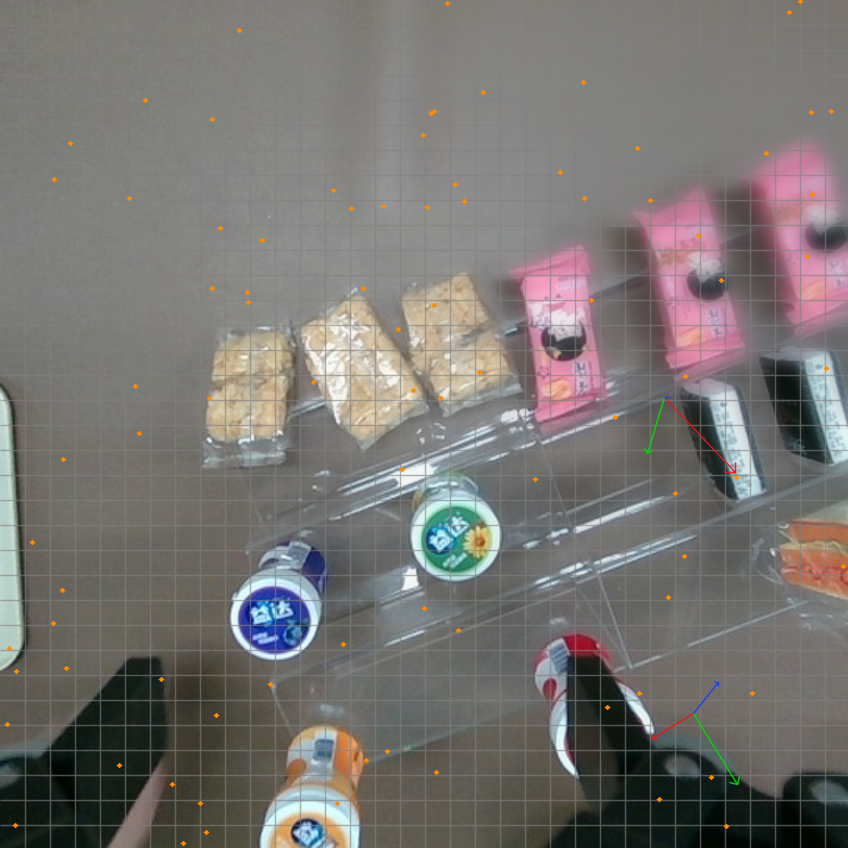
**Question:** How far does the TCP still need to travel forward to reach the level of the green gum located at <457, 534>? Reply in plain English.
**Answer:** Depth-wise, along the approach, the green gum located at <457, 534> lies in front of the fingers by 26.5 cm.

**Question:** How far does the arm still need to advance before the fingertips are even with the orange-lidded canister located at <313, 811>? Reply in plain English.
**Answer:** The along-axis distance from the fingertips to the orange-lidded canister located at <313, 811> works out to 20.0 cm.

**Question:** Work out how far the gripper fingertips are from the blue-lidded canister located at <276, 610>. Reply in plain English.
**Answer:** From the fingertips, the distance to the blue-lidded canister located at <276, 610> comes to 28.9 cm.

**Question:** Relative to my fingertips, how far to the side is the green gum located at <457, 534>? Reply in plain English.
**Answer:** The side offset from the fingertips to the green gum located at <457, 534> works out to 3.5 cm to the right.

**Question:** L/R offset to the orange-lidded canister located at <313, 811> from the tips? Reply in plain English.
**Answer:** The lateral offset of the orange-lidded canister located at <313, 811> from the gripper fingertips is 4.7 cm to the left.

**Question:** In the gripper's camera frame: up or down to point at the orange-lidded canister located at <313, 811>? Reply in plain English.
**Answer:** In the camera picture, the jaws need to travel toward the orange-lidded canister located at <313, 811> by going down.

